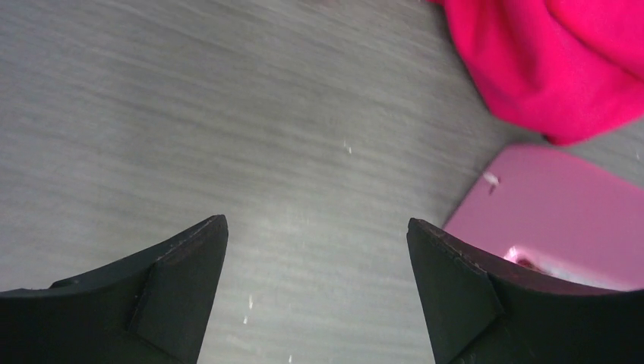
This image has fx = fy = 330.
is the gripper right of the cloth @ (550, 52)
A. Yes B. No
B

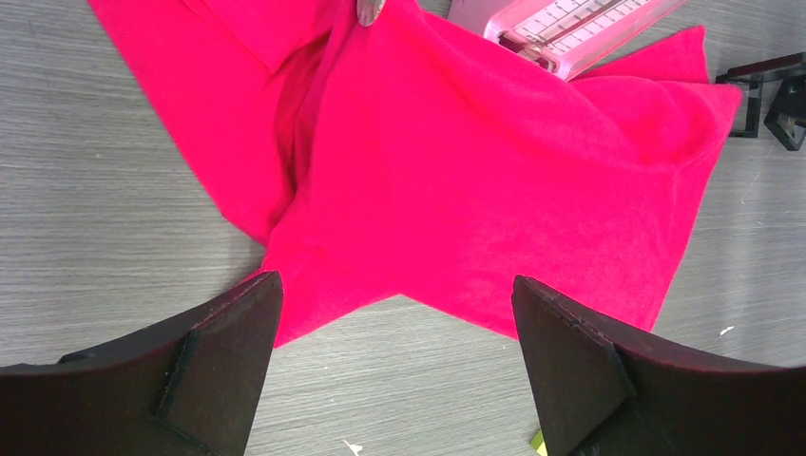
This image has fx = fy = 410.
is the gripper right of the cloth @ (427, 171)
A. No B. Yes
A

